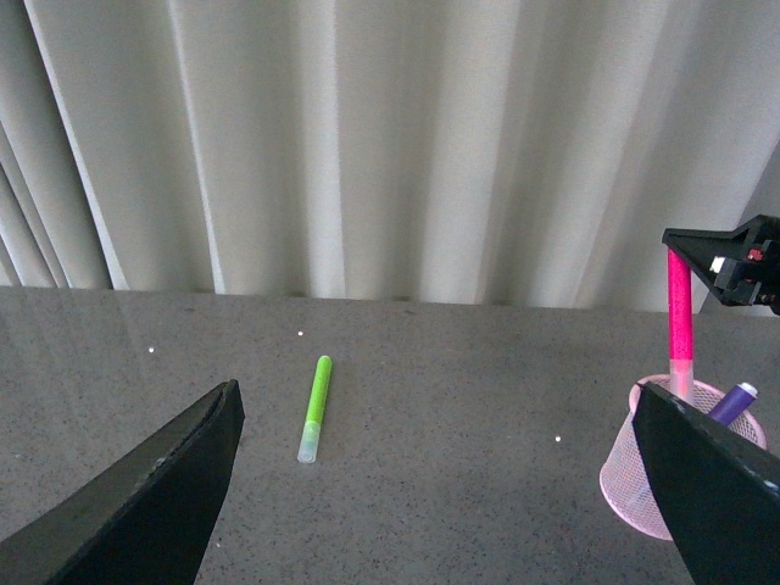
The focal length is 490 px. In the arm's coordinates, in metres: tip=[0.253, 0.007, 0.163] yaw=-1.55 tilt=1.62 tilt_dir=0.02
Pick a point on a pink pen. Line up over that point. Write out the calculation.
Pink pen: pixel (678, 310)
Spot straight below the gripper: below the image
Error right in the image ≈ 0.192 m
Error up in the image ≈ 0.212 m
Image right, in the arm's axes = (cos(yaw), sin(yaw)) = (cos(-1.55), sin(-1.55)) = (0.021, -1.000)
Image up, in the arm's axes = (-sin(yaw), cos(yaw)) = (1.000, 0.021)
Move = error right × image right + error up × image up = 0.192 × (0.021, -1.000) + 0.212 × (1.000, 0.021) = (0.216, -0.188) m
Target = tip + move = (0.253, 0.007) + (0.216, -0.188) = (0.469, -0.181) m
Length of the move = √(0.216² + (-0.188)²) = 0.286 m
Lined up already (within 0.02 m)? 0.286 ≥ 0.02, so no
